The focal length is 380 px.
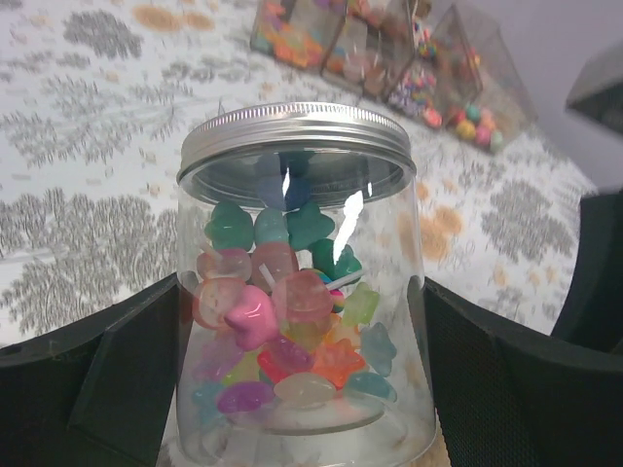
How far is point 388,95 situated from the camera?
16.61 inches

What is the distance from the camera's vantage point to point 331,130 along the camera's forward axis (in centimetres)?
10.2

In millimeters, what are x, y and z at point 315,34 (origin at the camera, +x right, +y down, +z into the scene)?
(14, -238, 446)

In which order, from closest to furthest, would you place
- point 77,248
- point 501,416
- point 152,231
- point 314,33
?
1. point 501,416
2. point 77,248
3. point 152,231
4. point 314,33

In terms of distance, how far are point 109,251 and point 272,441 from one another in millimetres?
164

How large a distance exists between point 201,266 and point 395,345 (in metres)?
0.058

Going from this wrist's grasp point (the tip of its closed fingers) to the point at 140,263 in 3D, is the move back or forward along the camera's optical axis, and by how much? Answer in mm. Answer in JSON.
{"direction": "forward", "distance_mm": 67}

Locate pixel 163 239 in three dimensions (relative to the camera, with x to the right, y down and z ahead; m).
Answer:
(-0.085, 0.002, 0.230)

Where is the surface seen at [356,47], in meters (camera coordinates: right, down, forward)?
(0.066, -0.236, 0.472)

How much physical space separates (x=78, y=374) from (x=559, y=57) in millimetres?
697

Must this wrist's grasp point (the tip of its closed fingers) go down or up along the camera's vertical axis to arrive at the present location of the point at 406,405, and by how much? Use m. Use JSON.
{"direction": "down", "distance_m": 0.027}

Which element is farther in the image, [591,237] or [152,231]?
[152,231]

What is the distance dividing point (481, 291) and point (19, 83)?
0.374 m

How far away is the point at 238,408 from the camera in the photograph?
0.313 ft

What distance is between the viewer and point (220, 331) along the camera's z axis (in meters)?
0.101

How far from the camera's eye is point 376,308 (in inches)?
4.03

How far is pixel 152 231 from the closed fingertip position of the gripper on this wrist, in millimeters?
124

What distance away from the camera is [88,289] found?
19.8 centimetres

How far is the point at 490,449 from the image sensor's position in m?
0.084

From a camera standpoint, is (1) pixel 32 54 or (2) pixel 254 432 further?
(1) pixel 32 54

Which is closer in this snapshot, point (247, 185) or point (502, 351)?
point (502, 351)

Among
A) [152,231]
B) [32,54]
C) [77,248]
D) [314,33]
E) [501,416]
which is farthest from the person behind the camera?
[314,33]

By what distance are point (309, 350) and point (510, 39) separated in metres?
0.689

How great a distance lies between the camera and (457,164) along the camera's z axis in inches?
16.25

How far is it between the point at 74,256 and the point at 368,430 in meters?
0.182

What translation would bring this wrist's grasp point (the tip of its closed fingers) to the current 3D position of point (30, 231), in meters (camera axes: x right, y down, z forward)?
(-0.145, -0.021, 0.053)

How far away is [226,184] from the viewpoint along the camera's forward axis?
108 millimetres
